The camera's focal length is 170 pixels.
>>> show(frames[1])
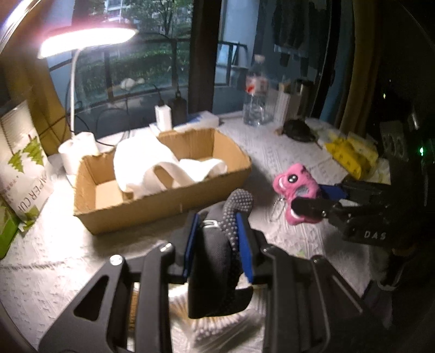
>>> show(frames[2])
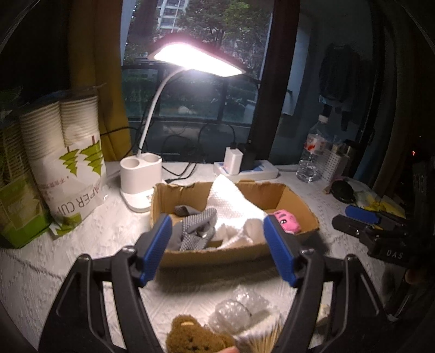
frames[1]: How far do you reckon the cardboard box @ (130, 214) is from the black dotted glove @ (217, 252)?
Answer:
around 146 mm
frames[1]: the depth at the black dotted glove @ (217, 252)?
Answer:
around 96 mm
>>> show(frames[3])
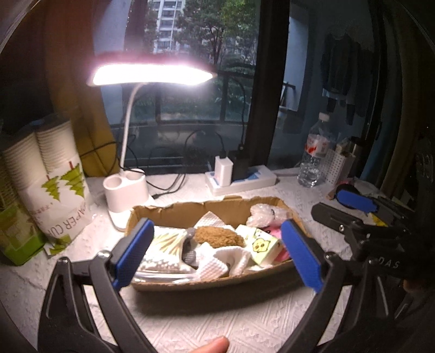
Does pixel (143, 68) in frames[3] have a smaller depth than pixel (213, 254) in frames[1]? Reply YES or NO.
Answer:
NO
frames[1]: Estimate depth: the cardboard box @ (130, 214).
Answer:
around 190 mm
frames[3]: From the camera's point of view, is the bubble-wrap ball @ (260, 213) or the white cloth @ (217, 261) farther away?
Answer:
the bubble-wrap ball
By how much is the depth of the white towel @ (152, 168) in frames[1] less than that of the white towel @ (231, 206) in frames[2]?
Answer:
83 mm
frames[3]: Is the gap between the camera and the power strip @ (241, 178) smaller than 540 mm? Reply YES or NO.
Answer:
YES
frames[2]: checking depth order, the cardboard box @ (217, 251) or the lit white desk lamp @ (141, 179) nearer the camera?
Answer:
the cardboard box
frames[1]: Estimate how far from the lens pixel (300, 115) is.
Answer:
around 556 mm
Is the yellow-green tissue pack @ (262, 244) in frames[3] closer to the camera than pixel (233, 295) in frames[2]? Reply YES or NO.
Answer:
NO
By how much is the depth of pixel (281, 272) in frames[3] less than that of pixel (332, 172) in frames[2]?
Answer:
267 mm
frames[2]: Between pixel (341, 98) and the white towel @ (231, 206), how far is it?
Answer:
around 1597 mm
